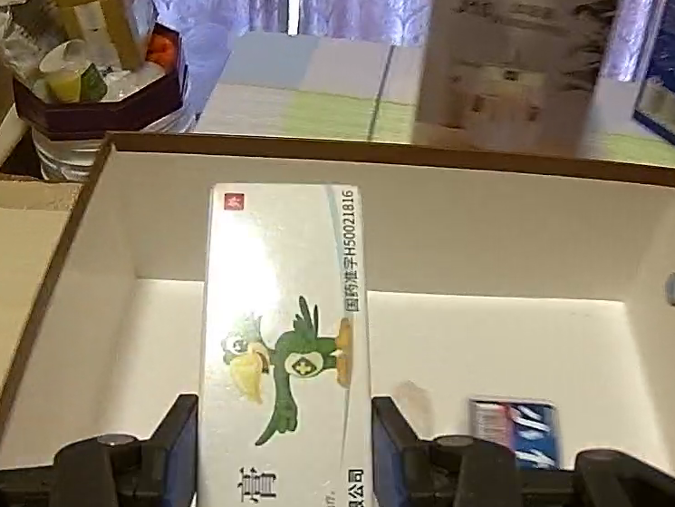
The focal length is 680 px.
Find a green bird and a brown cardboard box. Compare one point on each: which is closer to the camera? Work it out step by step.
Green bird: pixel (303, 353), depth ~ 13.4 cm
Brown cardboard box: pixel (107, 9), depth ~ 95.1 cm
Compare the depths: 13.4 < 95.1
Closer: green bird
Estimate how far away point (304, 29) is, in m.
1.53
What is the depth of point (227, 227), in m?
0.14
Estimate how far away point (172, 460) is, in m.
0.11
